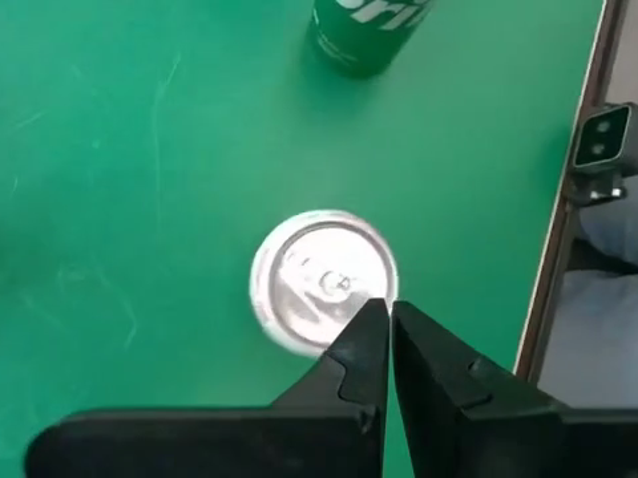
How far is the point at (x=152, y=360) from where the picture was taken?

Depth: 275 millimeters.

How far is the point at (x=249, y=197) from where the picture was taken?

Depth: 291 millimeters.

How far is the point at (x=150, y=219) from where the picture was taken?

Depth: 280 millimeters.

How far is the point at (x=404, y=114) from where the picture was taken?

Depth: 312 millimeters.

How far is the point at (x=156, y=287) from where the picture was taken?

Depth: 278 millimeters.

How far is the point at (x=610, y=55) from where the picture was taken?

Depth: 342 millimeters.

